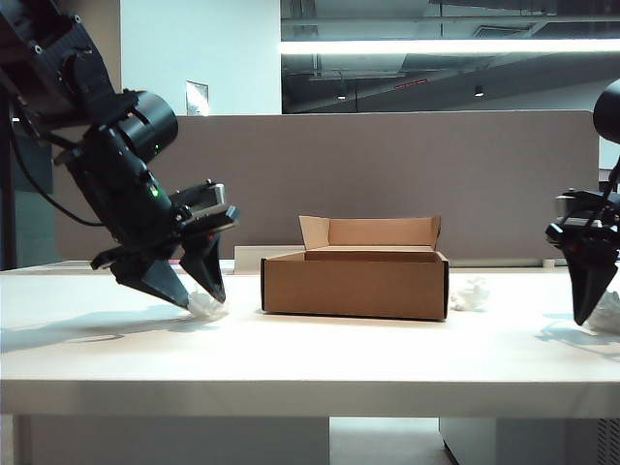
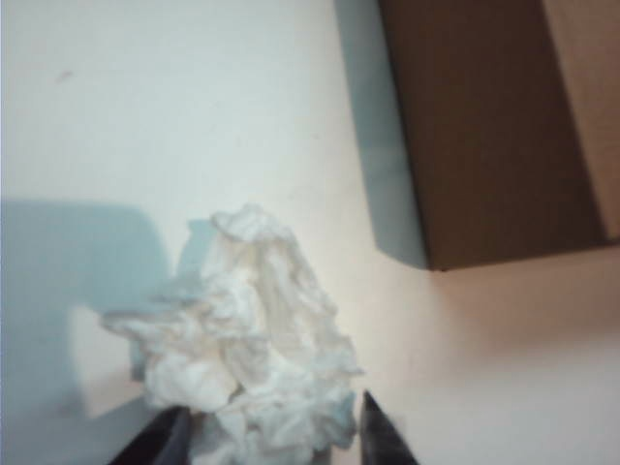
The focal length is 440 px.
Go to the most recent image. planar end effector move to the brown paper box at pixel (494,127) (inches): 2 to the right, 2 up
